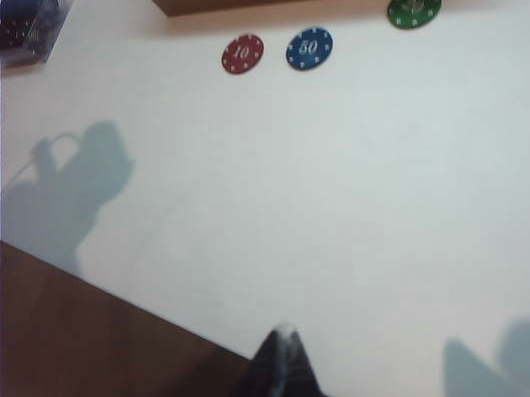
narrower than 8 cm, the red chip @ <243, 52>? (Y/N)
Y.
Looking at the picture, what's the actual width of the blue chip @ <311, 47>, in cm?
3.7 cm.
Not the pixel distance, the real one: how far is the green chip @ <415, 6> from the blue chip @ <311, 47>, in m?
0.082 m.
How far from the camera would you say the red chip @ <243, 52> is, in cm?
37.3 cm.
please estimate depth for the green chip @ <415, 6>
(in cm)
32.5 cm.
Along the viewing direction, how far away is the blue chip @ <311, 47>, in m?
0.347 m.
